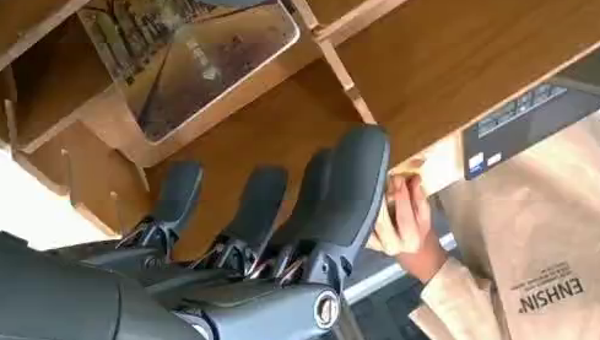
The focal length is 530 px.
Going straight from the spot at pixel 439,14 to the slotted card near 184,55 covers 0.11 meters.
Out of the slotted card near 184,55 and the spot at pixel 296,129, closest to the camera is the slotted card near 184,55.
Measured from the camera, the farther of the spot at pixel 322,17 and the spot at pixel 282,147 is the spot at pixel 282,147.
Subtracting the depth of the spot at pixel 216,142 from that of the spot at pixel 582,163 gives 0.52 meters.
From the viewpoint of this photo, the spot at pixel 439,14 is 0.21 meters away.
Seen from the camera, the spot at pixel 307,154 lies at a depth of 0.21 meters.
